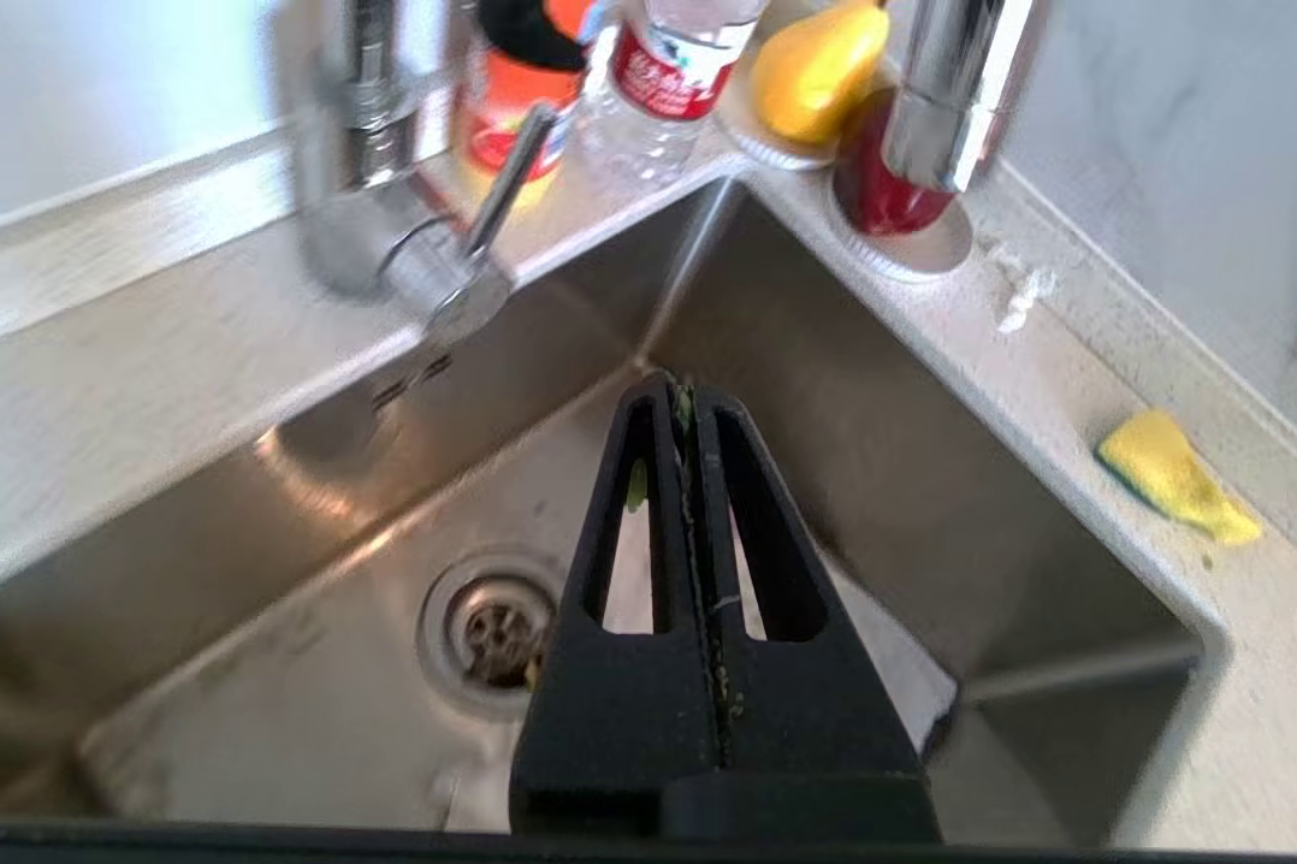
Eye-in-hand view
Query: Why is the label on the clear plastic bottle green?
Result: It isn't; the label is mostly red.
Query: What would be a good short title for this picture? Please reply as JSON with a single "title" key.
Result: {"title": "Black Gripper Over a Steel Kitchen Sink"}
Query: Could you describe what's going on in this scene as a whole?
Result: A black two-fingered gripper reaches down over a stainless steel sink with a round drain, its fingers closed together with a bit of something green near the tips. Around the sink is a pale countertop with a chrome faucet, a clear plastic bottle with a red label, an orange container, and a yellow and a dark red fruit-like item on small plates. A worn sponge lies on the counter at the right.
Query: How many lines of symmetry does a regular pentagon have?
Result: A regular pentagon has five lines of symmetry.
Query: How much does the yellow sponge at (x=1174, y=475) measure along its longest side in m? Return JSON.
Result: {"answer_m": 0.094}
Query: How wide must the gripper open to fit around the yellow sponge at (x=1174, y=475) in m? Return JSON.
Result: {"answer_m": 0.039}
